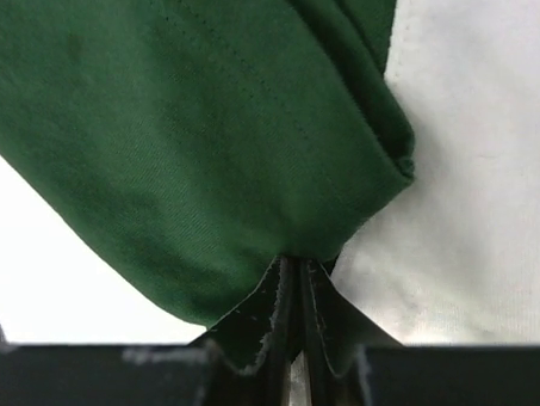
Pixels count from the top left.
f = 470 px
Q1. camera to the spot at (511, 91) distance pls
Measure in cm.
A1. 11.0 cm

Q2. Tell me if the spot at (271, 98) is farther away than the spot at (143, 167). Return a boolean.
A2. false

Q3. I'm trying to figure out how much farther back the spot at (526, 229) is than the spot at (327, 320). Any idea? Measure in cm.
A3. 2.8 cm

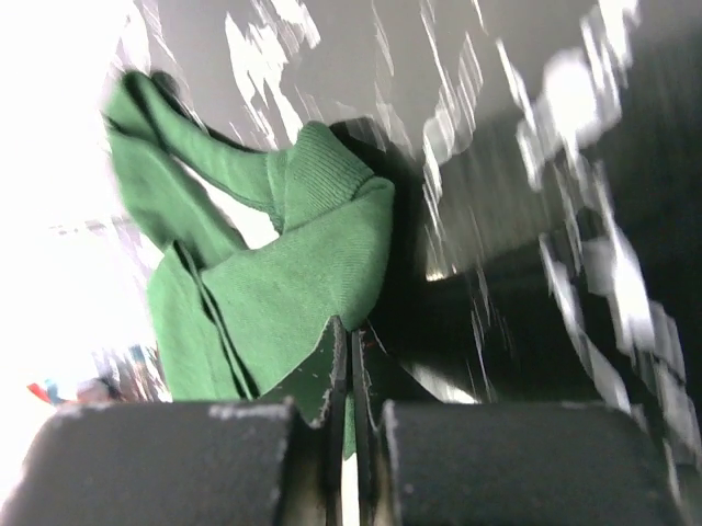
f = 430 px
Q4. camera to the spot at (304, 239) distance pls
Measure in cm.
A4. 14.6 cm

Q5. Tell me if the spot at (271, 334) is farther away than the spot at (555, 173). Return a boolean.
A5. true

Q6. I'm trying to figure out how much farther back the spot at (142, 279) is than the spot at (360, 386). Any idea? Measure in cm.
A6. 29.9 cm

